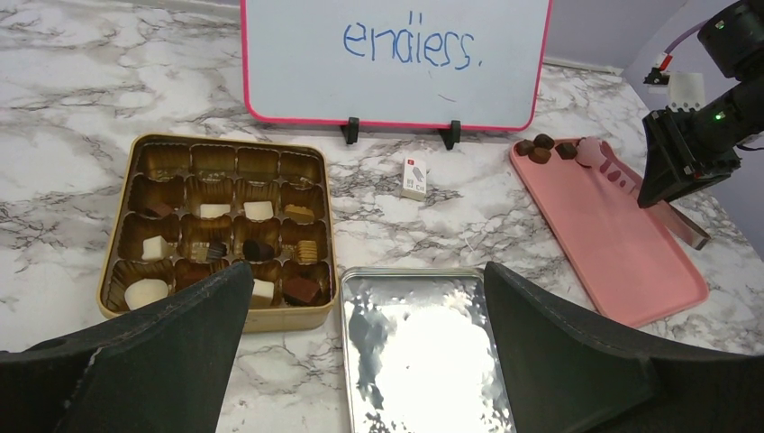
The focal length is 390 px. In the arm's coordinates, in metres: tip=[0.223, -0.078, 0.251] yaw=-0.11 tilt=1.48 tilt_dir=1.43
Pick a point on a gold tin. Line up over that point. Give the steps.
Gold tin: pixel (189, 171)
Going straight down, the gripper lands at: (296, 395)
Offset right in the image ≈ -0.133 m
Offset up in the image ≈ 0.195 m
Image right, in the arm's axes = (cos(yaw), sin(yaw)) = (cos(-0.11), sin(-0.11)) = (0.994, -0.110)
Image up, in the arm's axes = (-sin(yaw), cos(yaw)) = (0.110, 0.994)
Move = offset right × image right + offset up × image up = -0.133 × (0.994, -0.110) + 0.195 × (0.110, 0.994) = (-0.111, 0.208) m
Target = tip + move = (0.223, -0.078) + (-0.111, 0.208) = (0.112, 0.130) m
Length of the move = √((-0.111)² + 0.208²) = 0.236 m
Lined up before the move (within 0.02 m)? 0.236 ≥ 0.02, so no
